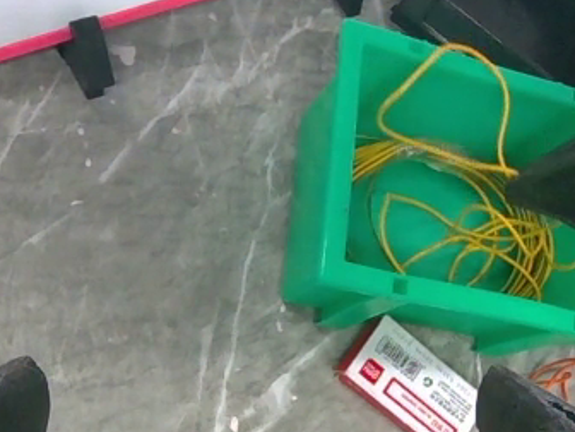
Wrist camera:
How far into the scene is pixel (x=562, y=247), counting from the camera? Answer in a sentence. The z-distance from the camera to pixel (x=562, y=247) is 15.6 in.
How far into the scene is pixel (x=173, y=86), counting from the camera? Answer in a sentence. The z-distance from the camera to pixel (x=173, y=86) is 15.0 in.
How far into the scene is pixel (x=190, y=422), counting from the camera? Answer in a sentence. The z-distance from the camera to pixel (x=190, y=422) is 13.0 in.
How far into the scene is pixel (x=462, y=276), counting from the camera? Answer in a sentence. The z-distance from the camera to pixel (x=462, y=276) is 15.5 in.
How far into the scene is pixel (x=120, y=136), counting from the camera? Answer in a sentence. The z-distance from the camera to pixel (x=120, y=136) is 14.3 in.
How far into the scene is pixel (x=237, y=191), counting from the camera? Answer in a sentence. The z-distance from the camera to pixel (x=237, y=191) is 14.7 in.
